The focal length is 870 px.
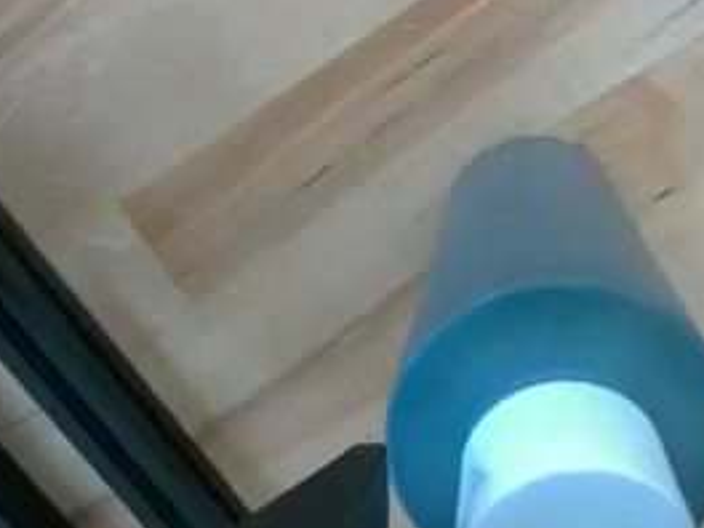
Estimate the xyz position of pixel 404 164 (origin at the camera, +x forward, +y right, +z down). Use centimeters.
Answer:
(24.5, 1.5, -2.8)

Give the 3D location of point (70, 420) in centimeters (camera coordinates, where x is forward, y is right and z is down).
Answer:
(26.0, -8.0, 4.6)

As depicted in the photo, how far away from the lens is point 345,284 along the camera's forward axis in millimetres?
258

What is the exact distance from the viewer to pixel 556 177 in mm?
188

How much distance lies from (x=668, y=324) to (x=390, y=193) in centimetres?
14.5

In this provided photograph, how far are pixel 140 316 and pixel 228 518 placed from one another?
68 mm

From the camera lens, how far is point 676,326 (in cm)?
10.9

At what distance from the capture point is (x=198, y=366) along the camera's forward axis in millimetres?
273

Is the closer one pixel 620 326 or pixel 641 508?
pixel 641 508

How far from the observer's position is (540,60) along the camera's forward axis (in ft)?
0.756

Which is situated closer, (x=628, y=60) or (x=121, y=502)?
(x=628, y=60)

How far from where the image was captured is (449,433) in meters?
0.112

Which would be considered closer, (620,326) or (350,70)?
(620,326)

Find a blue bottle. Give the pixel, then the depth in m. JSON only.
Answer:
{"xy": [550, 422], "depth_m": 0.098}

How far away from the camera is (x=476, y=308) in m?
0.114

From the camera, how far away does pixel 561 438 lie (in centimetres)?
9.4

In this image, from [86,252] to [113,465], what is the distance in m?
0.063

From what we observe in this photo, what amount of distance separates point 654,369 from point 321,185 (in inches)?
6.12
